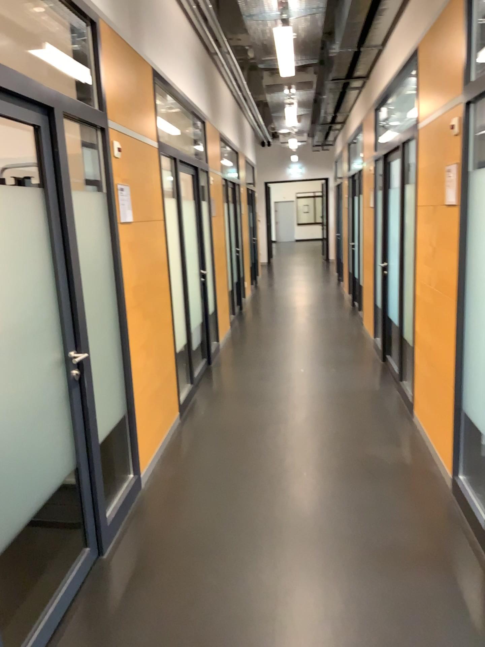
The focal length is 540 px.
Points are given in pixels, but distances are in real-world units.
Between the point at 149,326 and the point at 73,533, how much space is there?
4.08 ft

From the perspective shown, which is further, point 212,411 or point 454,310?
point 212,411

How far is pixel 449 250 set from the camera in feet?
9.54

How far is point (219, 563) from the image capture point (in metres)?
2.52

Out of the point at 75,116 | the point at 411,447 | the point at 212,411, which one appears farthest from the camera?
the point at 212,411

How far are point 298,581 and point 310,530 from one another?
1.27 feet

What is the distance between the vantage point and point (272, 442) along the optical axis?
12.5 feet

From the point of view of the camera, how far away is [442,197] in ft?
9.40

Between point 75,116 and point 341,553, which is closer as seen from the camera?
point 75,116

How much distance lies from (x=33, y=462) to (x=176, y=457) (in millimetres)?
1691

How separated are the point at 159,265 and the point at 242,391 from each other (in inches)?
72.7

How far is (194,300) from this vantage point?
4.88m

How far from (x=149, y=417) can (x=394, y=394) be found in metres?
2.30

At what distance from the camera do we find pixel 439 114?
9.32 feet

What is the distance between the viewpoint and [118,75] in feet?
10.5

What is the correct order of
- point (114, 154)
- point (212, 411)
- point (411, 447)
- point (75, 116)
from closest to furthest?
point (75, 116) → point (114, 154) → point (411, 447) → point (212, 411)

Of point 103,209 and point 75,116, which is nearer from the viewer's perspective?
point 75,116

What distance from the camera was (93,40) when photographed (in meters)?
2.79

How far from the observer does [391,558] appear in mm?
2504

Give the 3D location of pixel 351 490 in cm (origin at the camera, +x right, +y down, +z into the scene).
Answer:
(63, 100, 310)

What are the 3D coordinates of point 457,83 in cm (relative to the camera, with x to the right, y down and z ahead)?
(116, -125, 291)

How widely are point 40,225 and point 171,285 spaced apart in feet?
6.98

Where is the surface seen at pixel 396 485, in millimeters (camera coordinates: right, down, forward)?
(900, 979, 3139)
